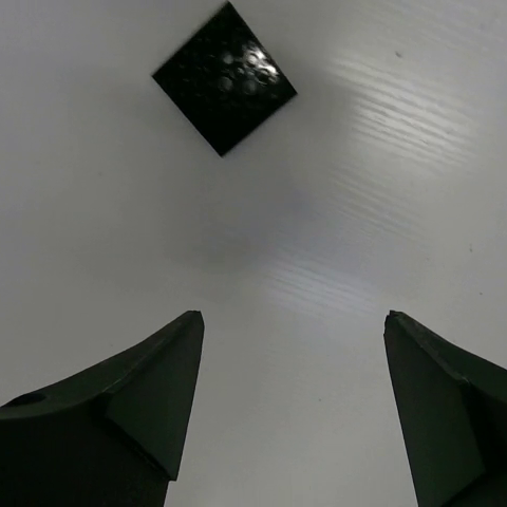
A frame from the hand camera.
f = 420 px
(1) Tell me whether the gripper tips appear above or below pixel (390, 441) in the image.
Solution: above
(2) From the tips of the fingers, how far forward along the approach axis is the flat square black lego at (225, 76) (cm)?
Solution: around 10.6 cm
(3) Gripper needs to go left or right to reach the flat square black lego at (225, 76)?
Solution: left
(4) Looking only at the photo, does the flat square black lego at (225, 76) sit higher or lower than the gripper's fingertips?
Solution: higher
